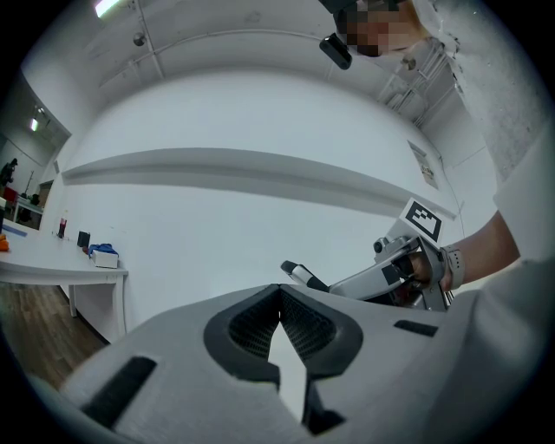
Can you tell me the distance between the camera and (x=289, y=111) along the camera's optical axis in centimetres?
73.3

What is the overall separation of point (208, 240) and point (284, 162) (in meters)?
0.57

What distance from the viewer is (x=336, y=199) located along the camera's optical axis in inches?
30.64

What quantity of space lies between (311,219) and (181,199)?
76.6 centimetres

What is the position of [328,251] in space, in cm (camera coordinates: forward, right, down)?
(68.2, 27.4, 17.1)

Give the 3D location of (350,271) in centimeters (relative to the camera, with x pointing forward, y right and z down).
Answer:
(66.4, 41.3, 29.2)

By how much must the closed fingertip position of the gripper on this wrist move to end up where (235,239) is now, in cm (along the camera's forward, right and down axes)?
(53.1, -22.6, 4.3)

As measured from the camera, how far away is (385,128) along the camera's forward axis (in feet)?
2.92

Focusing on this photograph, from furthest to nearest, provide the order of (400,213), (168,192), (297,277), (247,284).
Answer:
(400,213) → (168,192) → (247,284) → (297,277)

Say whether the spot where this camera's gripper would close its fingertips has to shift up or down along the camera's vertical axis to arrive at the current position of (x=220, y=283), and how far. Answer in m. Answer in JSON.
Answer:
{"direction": "down", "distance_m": 0.251}

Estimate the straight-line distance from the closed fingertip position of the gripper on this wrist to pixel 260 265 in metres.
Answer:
0.55

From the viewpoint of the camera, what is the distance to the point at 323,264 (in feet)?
2.16

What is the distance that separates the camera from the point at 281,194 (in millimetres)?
742

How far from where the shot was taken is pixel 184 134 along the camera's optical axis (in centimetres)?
59.4

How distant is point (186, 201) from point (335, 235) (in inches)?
34.71

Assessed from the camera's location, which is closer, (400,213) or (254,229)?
(254,229)

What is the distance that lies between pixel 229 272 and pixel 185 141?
75.8 cm

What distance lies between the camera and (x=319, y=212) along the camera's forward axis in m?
0.74

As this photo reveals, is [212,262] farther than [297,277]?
Yes

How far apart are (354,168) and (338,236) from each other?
39.9cm

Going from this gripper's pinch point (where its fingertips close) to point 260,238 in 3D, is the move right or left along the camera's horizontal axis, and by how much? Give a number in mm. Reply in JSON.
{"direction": "left", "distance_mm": 99}

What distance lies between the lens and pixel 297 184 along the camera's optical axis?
2.534ft

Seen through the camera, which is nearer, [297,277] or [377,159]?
[297,277]

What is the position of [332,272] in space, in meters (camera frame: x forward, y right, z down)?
(0.652, 0.294, 0.282)

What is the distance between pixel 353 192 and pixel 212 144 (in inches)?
35.75

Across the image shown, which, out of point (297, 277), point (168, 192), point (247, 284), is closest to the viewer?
point (297, 277)

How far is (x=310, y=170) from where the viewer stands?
0.71m
